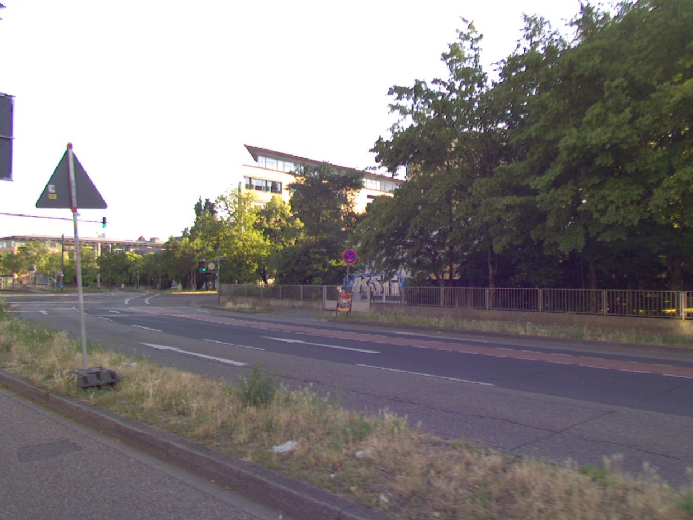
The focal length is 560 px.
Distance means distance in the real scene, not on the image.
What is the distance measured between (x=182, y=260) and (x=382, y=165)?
195 feet

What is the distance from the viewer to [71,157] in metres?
7.03

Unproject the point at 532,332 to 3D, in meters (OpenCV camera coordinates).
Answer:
(5.58, 2.11, 16.51)

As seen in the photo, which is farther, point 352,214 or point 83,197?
point 352,214

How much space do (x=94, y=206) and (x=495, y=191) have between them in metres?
15.6

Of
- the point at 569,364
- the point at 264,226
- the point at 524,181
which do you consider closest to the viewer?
the point at 569,364

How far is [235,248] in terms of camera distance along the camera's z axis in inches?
1808

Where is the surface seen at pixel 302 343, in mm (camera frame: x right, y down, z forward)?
(-1115, 2075, 14265)

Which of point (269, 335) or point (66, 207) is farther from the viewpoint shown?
point (269, 335)

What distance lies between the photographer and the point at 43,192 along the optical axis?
681 cm

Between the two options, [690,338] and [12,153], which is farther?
[12,153]

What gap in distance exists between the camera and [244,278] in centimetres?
4454

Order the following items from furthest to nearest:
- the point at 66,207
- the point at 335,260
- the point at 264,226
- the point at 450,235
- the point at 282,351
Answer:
the point at 264,226 > the point at 335,260 > the point at 450,235 > the point at 282,351 > the point at 66,207

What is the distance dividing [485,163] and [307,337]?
11399mm

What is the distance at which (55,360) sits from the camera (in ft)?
29.5

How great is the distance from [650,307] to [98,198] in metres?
23.9

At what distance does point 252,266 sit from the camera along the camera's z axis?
46.6m

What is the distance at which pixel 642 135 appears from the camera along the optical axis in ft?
46.6

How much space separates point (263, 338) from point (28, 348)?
21.7ft

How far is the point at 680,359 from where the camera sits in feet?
38.3

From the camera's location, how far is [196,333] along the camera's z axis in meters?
17.0

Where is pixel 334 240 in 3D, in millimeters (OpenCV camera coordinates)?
(-627, -1043, 31919)

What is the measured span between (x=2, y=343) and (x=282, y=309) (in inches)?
878
